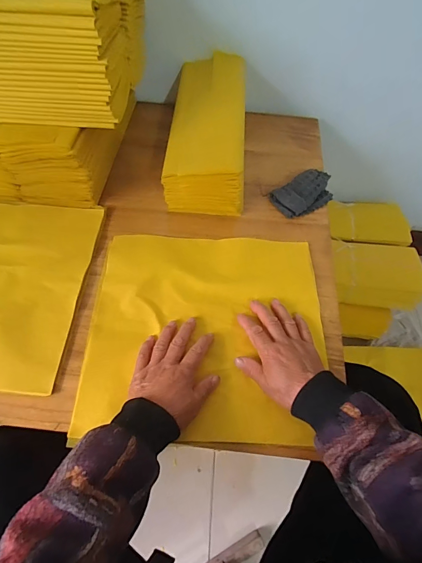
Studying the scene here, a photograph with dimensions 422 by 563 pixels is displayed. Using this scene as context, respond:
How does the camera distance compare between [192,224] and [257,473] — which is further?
[257,473]

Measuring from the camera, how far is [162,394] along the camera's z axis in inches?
14.47

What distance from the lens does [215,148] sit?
50.4 centimetres

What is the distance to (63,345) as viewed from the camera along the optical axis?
434 millimetres

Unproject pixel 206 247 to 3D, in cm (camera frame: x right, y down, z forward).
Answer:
(-0.8, -5.4, 51.1)

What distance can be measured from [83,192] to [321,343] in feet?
1.42

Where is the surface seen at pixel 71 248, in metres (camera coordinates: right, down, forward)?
(-0.217, -0.051, 0.511)

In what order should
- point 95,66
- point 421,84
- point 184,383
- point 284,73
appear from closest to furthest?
1. point 184,383
2. point 95,66
3. point 421,84
4. point 284,73

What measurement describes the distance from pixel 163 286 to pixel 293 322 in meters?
0.19

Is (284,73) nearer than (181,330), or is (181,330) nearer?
(181,330)

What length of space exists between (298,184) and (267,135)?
0.532ft

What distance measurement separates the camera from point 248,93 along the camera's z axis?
0.79 m

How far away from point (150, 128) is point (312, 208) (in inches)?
14.79

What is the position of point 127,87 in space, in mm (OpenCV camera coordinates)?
(-131, -303, 513)

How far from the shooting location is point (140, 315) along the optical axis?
460 millimetres

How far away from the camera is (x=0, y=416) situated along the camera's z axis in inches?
15.42

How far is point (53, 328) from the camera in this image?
442mm

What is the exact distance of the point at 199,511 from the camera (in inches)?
28.81

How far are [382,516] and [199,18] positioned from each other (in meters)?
0.83

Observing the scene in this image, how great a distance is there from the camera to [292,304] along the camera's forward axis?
472mm

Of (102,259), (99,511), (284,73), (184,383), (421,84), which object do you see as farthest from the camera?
(284,73)

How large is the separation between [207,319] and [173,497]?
1.700ft

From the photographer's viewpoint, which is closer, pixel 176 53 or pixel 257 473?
pixel 176 53
